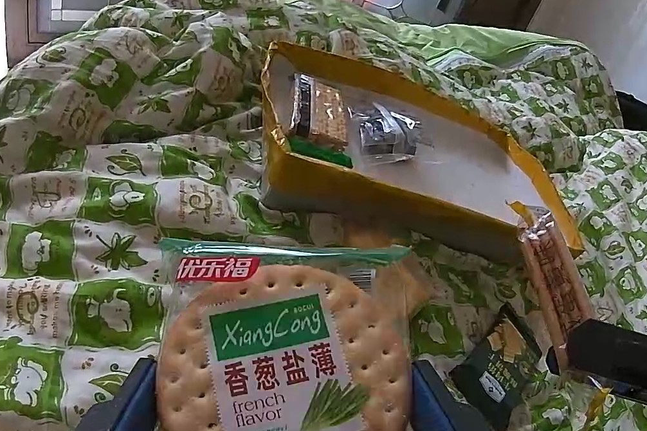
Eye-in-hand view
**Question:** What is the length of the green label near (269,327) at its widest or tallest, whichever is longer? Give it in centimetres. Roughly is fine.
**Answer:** 3

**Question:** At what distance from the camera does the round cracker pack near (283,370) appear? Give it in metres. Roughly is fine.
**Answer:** 0.10

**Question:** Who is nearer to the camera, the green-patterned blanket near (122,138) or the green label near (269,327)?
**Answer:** green label

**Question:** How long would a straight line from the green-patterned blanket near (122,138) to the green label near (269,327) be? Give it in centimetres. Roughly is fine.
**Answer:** 20

